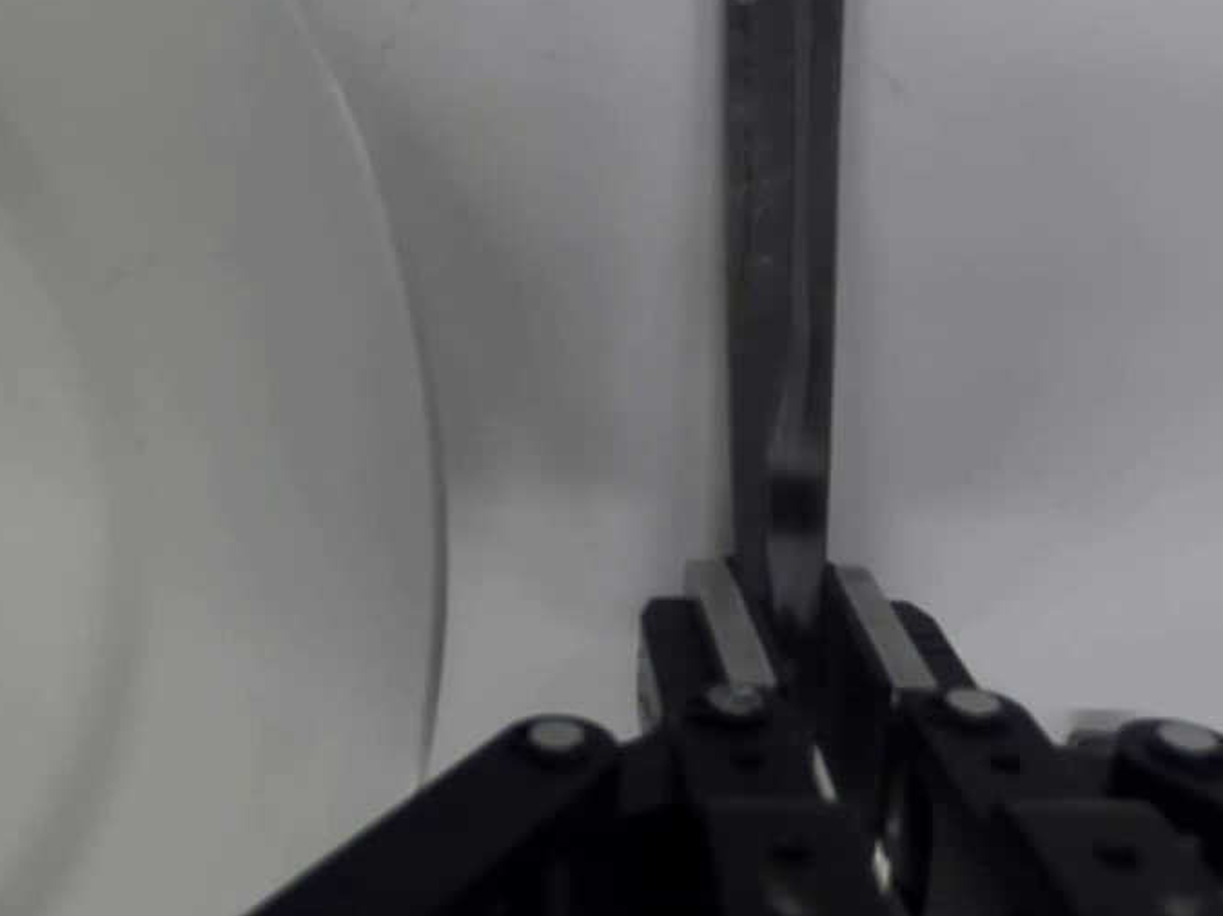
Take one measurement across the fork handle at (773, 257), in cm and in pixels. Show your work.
Actual size ~ 1.4 cm
Endpoints: (723, 257), (837, 257)
Size in the image = 837 - 723 = 114 px
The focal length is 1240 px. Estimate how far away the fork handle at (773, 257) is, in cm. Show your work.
Distance = focal length * actual size / size in the image = 1240 * 1.4 / 114 = 15.2 cm
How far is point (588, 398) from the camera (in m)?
0.166
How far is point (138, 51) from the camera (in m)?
0.148
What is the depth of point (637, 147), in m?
0.164
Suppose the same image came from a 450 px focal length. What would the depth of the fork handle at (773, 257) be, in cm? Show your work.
Distance = focal length * actual size / size in the image = 450 * 1.4 / 114 = 5.5 cm
